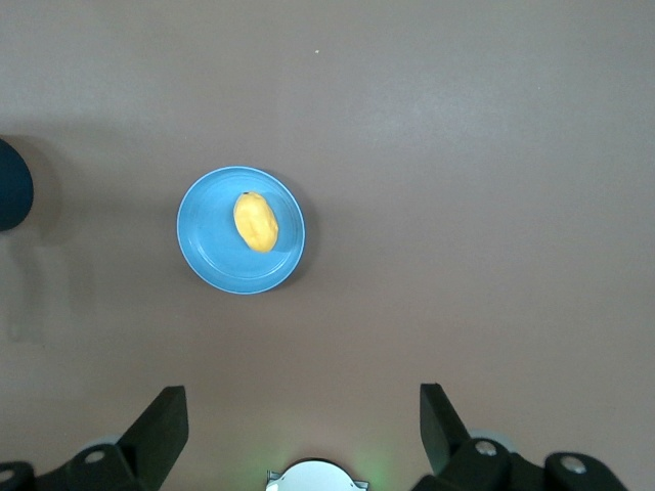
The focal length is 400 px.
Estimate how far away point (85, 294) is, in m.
0.67
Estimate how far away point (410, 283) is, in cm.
62.0
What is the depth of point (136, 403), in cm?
70.7
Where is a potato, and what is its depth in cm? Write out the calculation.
Location: (256, 220)
Endpoints: (243, 193), (268, 250)
Size in the image = √((268 − 243)² + (250 − 193)²) = 62 px
Actual size ≈ 8.7 cm
Distance = focal length × actual size ÷ size in the image = 400 × 8.7 ÷ 62 = 56.1 cm
